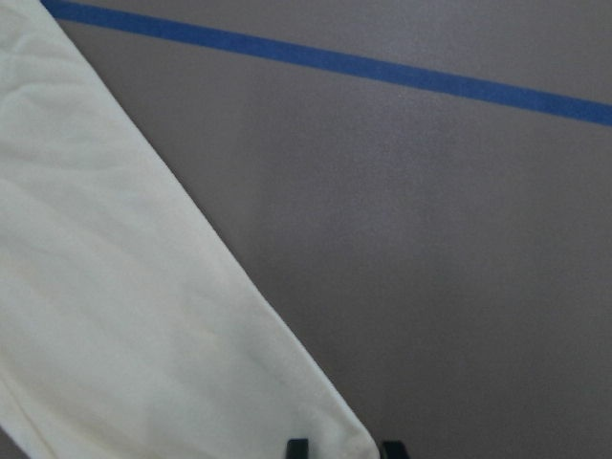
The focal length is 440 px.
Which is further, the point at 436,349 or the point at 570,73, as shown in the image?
the point at 570,73

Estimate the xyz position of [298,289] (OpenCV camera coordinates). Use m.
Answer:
(-0.003, 0.024, 0.172)

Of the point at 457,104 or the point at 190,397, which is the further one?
the point at 457,104

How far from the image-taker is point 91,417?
160 millimetres

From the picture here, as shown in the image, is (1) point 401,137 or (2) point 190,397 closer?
(2) point 190,397

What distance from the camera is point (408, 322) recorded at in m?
0.167

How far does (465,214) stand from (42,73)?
19.7 centimetres

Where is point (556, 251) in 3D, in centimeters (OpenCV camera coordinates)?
(9.8, 0.9, 17.3)

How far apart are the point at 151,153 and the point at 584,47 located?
0.647 feet

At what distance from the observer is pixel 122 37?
0.206 metres

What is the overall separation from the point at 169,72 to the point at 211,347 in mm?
123

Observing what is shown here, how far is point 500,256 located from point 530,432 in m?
0.064

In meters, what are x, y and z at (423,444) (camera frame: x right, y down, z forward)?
(0.041, 0.076, 0.156)

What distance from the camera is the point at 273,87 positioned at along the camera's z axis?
7.73 inches

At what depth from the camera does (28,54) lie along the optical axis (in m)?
0.205

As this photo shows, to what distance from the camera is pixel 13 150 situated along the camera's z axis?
0.191m

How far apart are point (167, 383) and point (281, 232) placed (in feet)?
0.232

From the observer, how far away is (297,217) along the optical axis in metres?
0.180

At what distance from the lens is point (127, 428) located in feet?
0.520

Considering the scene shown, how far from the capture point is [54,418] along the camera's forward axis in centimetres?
15.9

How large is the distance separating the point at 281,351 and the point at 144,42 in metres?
0.153
